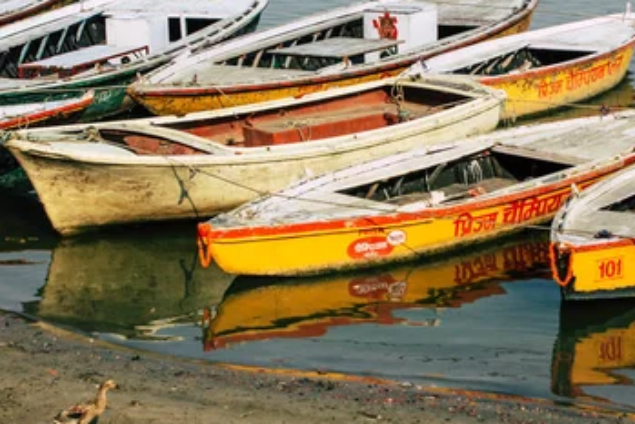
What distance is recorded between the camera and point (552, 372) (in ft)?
48.7

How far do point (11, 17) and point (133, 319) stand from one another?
1308 centimetres

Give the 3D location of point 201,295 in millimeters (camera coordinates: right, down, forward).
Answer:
(-1542, 1108, 17505)

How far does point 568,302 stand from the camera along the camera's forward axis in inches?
644

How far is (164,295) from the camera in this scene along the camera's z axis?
57.8ft

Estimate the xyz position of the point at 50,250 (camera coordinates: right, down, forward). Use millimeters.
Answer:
(-3891, 553, 19262)

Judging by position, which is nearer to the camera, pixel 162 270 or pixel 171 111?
pixel 162 270

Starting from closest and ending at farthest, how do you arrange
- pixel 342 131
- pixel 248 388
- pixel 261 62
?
pixel 248 388, pixel 342 131, pixel 261 62

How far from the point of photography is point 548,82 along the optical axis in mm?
24689

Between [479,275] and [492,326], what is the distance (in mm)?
1612

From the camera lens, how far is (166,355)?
15293 mm

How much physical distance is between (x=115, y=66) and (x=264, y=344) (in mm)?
10023

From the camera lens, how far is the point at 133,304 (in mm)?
17316

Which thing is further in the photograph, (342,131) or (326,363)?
(342,131)

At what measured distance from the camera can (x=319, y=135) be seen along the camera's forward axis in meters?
20.7

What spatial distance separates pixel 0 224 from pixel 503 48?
10560 millimetres

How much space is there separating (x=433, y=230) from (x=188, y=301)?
3.37 meters

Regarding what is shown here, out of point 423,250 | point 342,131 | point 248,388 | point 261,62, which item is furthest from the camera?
point 261,62

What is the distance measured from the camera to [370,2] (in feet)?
90.6

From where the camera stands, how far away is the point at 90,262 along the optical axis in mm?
18700

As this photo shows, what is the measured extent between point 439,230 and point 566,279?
7.73 feet

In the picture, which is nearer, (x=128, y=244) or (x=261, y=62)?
(x=128, y=244)

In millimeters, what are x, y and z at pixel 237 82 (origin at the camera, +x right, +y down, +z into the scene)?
(-1378, -2224, 22584)
